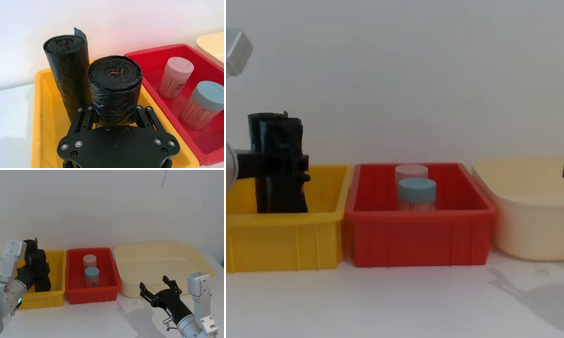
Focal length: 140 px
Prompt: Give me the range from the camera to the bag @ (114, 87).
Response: Approx. 0.119 m.

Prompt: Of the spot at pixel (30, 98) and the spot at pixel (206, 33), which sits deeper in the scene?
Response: The spot at pixel (206, 33).

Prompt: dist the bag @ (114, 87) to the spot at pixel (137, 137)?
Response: Approx. 0.045 m.

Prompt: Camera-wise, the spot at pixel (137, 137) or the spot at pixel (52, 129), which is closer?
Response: The spot at pixel (137, 137).

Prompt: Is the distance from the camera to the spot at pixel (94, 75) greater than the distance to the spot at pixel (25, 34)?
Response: No.

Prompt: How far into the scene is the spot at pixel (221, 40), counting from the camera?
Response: Approx. 0.454 m.

